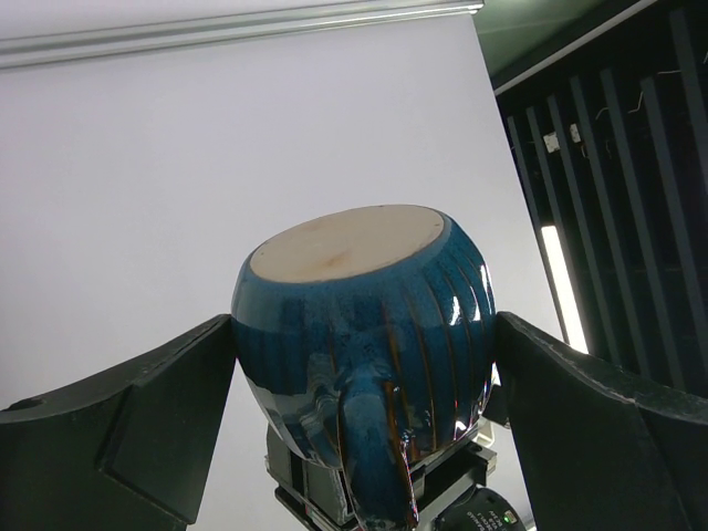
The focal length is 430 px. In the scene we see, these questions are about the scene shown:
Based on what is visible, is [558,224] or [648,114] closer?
[648,114]

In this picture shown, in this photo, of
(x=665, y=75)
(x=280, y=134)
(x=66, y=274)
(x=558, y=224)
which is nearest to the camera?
(x=66, y=274)

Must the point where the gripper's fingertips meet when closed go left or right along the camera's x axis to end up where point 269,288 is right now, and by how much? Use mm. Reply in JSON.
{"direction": "left", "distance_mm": 26}

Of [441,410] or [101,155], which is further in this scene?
[101,155]

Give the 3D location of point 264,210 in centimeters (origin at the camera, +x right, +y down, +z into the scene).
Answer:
(-15.4, -9.0, 70.1)

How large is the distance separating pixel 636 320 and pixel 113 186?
7.503ft

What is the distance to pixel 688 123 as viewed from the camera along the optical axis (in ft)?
5.31

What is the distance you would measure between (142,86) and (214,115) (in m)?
0.11

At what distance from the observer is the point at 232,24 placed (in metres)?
0.67

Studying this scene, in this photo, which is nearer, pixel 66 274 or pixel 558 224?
pixel 66 274

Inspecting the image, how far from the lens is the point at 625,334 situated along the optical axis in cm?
225.0

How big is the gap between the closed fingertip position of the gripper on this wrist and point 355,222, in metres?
0.03

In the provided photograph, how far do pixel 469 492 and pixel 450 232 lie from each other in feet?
0.73

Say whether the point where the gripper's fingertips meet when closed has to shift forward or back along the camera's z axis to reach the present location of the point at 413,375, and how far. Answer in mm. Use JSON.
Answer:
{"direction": "back", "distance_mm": 39}

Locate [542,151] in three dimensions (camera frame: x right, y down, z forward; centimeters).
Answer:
(97.3, -61.3, 228.6)

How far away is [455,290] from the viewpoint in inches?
4.57

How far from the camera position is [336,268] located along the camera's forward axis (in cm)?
11.9

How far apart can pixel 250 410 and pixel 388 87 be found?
0.60 meters

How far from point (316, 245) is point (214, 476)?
646mm

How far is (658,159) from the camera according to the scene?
1743mm

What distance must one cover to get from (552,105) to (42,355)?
222.7cm

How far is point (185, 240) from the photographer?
0.66m

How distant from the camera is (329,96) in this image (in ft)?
2.44

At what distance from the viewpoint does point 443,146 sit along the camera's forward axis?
815 mm

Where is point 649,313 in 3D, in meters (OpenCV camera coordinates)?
(1.426, 0.233, 2.101)

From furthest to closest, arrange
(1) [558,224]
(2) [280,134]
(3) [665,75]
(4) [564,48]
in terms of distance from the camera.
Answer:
(1) [558,224]
(4) [564,48]
(3) [665,75]
(2) [280,134]

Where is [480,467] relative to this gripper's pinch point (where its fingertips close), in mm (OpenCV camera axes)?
(62, 86, 74)
